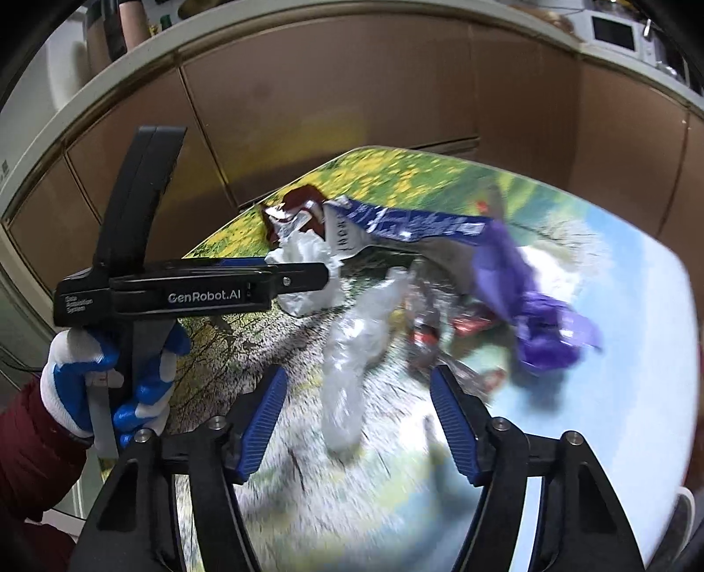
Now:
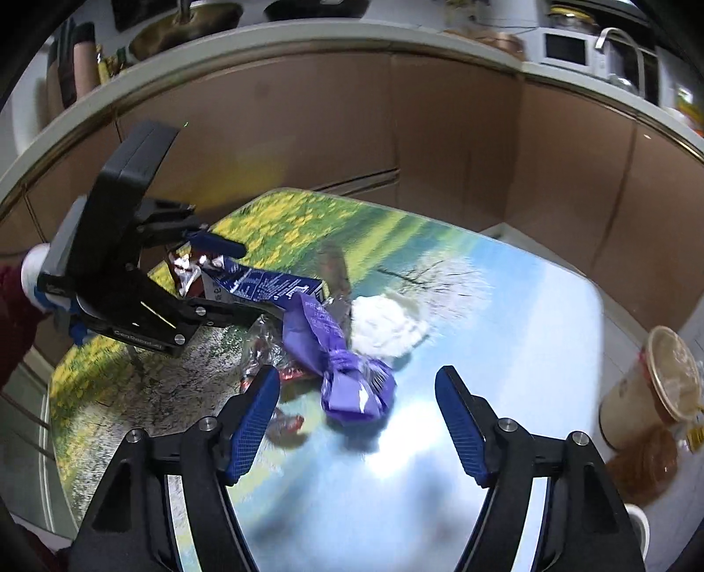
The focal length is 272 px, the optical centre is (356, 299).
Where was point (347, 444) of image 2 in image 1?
[534, 402]
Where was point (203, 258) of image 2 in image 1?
[310, 202]
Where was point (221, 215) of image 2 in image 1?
[301, 171]
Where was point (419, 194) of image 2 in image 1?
[494, 165]
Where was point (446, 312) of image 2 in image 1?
[584, 268]
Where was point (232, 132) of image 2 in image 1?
[315, 84]
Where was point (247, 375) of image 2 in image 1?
[419, 325]
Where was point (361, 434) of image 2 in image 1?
[548, 390]
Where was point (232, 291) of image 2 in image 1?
[370, 231]
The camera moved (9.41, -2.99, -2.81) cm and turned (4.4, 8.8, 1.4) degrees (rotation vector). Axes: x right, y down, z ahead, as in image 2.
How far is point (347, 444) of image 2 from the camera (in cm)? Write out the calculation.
Match in image 1: (534, 402)
Lens distortion: too large to triangulate
Depth ≈ 16.6 cm
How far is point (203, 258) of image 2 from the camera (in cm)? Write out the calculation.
Match in image 1: (310, 202)
Lens distortion: too large to triangulate
Depth ≈ 28.8 cm
